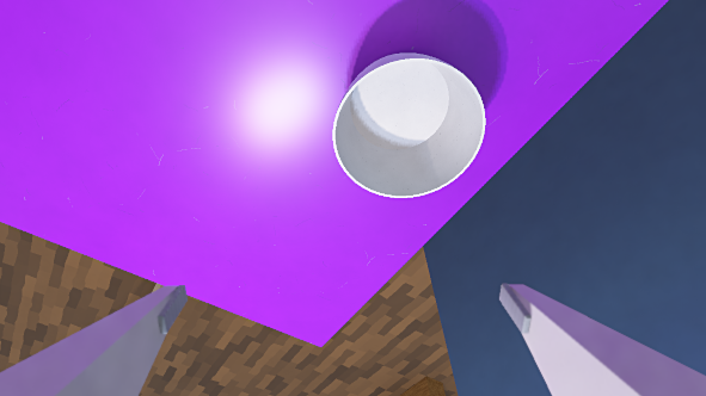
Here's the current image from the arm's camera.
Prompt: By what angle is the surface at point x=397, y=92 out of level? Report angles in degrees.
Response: 0

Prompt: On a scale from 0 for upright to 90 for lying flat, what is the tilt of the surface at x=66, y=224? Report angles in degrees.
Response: 90

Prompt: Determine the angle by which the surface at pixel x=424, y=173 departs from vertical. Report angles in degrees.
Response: 11

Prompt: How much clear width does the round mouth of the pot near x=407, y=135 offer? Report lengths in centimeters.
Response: 14.5

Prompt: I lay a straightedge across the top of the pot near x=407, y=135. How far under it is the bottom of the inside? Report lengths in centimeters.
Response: 7.9

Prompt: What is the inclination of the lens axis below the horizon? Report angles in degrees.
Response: 56

